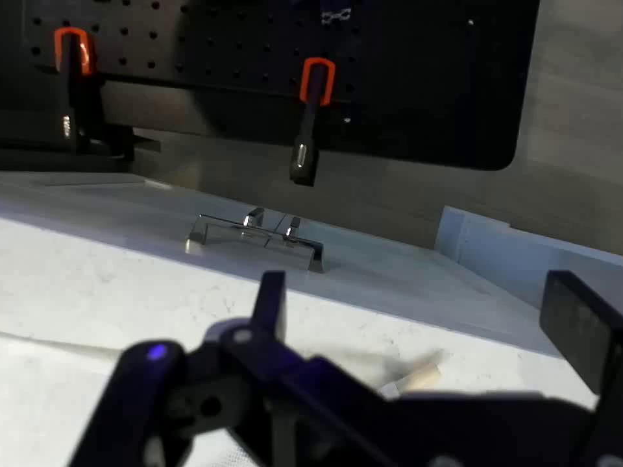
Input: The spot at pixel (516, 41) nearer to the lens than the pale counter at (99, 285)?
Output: no
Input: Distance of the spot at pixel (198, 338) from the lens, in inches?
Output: 14 inches
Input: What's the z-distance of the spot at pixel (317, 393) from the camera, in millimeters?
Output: 88 millimeters
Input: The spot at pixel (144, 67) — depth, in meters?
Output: 0.50 meters
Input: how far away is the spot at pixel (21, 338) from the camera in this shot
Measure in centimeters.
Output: 36 centimeters
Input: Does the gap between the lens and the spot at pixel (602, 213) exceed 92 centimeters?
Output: yes
